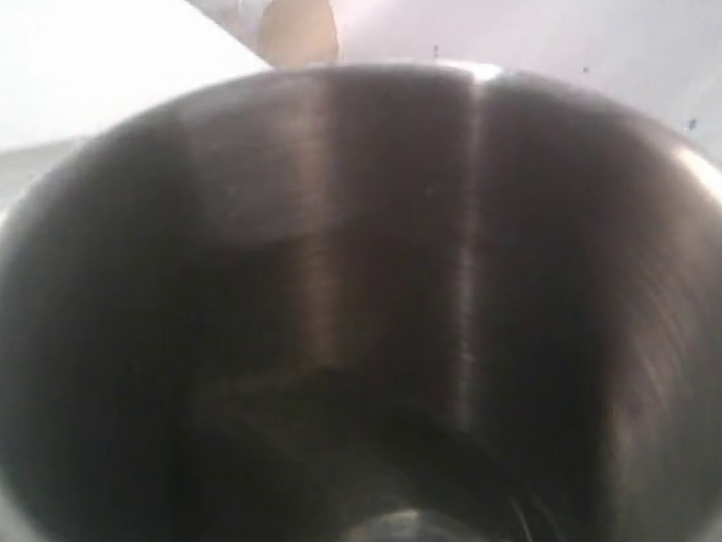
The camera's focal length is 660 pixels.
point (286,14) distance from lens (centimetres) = 71
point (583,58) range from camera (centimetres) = 54
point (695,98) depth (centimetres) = 51
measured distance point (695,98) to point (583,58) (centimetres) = 9
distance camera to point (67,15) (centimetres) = 67
